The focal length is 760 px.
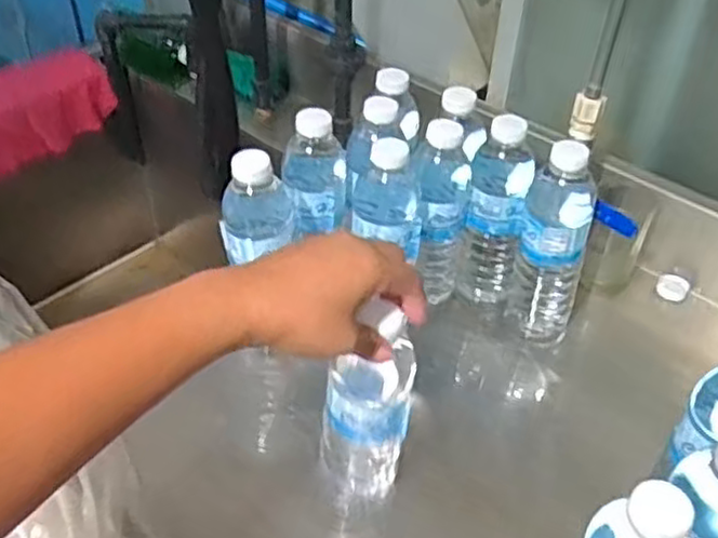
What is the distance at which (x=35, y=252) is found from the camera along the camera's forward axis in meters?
1.125

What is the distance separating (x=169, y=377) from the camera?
0.380 metres

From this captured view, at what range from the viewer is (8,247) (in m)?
1.073

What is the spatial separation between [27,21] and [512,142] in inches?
39.35

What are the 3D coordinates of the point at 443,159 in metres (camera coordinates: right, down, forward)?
(0.076, -0.098, 0.682)

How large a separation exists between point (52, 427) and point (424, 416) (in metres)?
0.382

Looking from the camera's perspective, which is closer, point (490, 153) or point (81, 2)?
point (490, 153)

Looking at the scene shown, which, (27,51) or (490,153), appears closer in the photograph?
(490,153)

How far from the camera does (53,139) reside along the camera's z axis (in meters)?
1.152

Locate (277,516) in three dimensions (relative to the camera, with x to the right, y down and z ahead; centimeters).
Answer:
(-6.3, 19.3, 59.3)

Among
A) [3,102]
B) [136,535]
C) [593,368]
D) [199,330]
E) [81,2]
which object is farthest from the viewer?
[81,2]

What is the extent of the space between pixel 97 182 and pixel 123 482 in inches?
27.71

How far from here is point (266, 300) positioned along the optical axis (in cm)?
41.1

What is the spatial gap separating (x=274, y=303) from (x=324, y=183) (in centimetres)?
29.8

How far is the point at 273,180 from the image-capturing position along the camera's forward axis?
26.17 inches

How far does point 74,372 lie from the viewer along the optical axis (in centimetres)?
35.3

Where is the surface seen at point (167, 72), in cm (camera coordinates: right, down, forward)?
(-31.1, -31.8, 123.6)

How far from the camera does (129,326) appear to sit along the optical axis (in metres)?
0.377

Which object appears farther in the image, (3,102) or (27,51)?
(27,51)

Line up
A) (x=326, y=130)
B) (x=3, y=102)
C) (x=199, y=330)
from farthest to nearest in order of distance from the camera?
1. (x=3, y=102)
2. (x=326, y=130)
3. (x=199, y=330)

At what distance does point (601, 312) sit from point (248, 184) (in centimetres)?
43.8

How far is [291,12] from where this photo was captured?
109.4 cm

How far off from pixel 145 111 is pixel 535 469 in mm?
842
